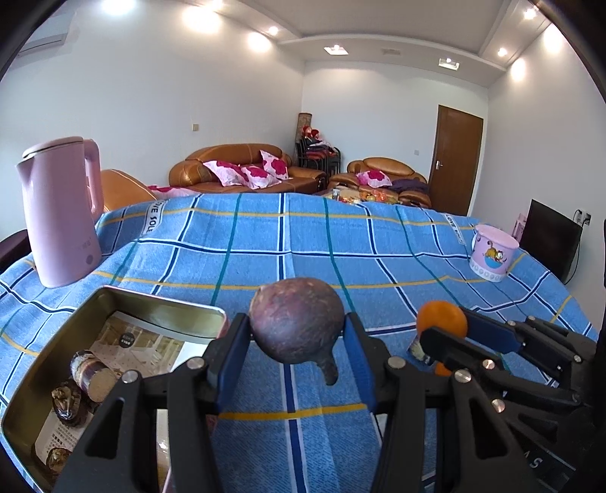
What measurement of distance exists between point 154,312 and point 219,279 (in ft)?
0.353

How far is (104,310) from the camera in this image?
174mm

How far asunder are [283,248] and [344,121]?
14.060 feet

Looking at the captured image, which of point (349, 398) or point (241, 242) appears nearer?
point (349, 398)

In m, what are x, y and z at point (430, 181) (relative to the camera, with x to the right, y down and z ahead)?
(2.385, -1.398, 3.461)

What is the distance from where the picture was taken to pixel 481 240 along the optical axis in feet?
1.083

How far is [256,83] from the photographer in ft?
8.774

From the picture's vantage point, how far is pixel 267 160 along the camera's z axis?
2.870 metres

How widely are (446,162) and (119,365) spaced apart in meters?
4.515

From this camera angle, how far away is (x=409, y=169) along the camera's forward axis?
3.279m

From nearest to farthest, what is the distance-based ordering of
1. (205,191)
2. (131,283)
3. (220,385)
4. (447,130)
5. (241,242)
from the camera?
1. (220,385)
2. (131,283)
3. (241,242)
4. (205,191)
5. (447,130)

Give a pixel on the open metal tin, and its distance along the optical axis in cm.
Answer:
(159, 303), 17.1 cm

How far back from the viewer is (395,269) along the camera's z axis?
1.089 ft

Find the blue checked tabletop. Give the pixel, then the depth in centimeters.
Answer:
[341, 258], 34.8 centimeters

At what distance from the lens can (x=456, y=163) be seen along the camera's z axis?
3.106 metres

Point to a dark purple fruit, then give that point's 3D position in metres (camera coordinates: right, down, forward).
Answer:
(296, 319), at (0.000, 0.026, 0.099)

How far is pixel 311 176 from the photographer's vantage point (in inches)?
128.26

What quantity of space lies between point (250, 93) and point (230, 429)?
364.6cm

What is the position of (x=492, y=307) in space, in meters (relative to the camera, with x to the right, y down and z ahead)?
(0.296, 0.072, 0.250)

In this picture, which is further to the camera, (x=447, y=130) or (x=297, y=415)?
(x=447, y=130)
